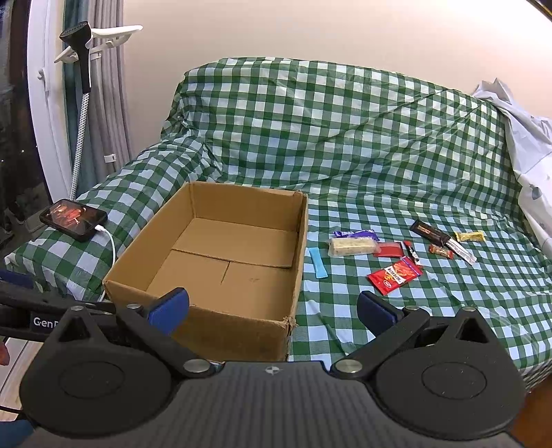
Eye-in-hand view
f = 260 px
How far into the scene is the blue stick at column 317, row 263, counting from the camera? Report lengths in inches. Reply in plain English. From the lens, the blue stick at column 317, row 263 is about 22.1 inches away.
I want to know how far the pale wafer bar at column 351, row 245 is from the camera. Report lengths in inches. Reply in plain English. Along the camera's viewing axis, the pale wafer bar at column 351, row 245 is 22.7 inches out.
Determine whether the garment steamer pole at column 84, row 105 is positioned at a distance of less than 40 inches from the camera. Yes.
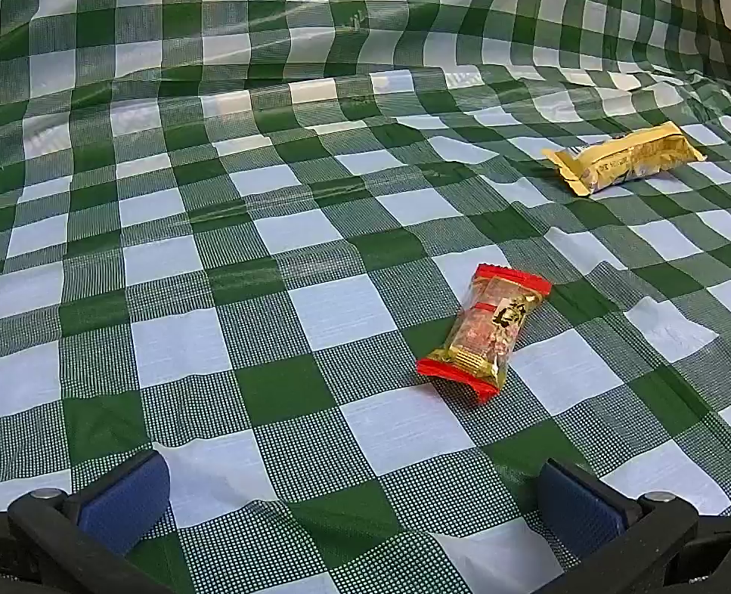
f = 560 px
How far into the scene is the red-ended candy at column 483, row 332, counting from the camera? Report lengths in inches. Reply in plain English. From the lens, the red-ended candy at column 483, row 332 is about 7.2 inches away.
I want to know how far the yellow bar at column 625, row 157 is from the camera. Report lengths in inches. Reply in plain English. Along the camera's viewing axis, the yellow bar at column 625, row 157 is 11.6 inches out.
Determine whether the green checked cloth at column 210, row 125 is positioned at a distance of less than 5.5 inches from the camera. No.
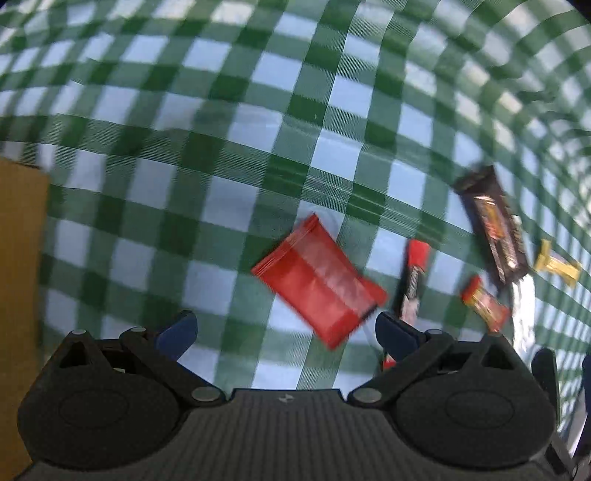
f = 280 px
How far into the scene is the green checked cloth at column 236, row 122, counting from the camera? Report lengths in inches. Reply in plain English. From the lens, the green checked cloth at column 236, row 122 is about 7.1 inches away.
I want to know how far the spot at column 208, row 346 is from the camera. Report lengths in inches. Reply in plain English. Along the camera's viewing axis, the spot at column 208, row 346 is 7.1 inches out.
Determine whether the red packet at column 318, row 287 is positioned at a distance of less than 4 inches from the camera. No.
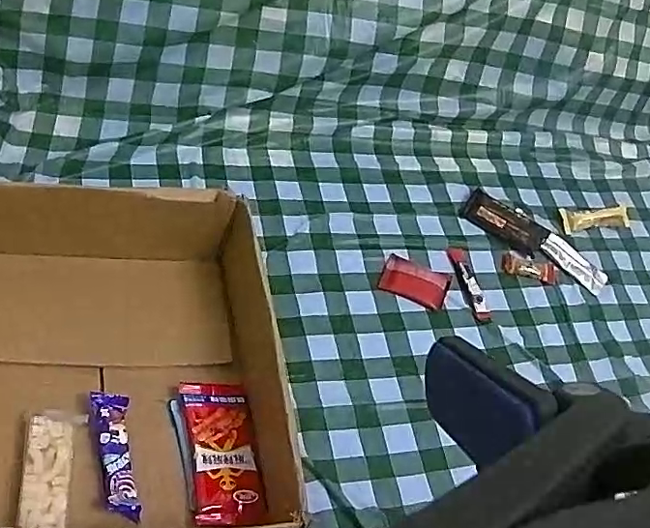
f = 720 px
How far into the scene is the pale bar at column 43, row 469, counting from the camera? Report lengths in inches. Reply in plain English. From the lens, the pale bar at column 43, row 469 is about 21.2 inches away.
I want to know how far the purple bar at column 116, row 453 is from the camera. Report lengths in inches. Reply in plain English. Along the camera's viewing axis, the purple bar at column 116, row 453 is 22.5 inches out.
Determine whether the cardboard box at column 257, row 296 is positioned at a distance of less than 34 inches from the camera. Yes.
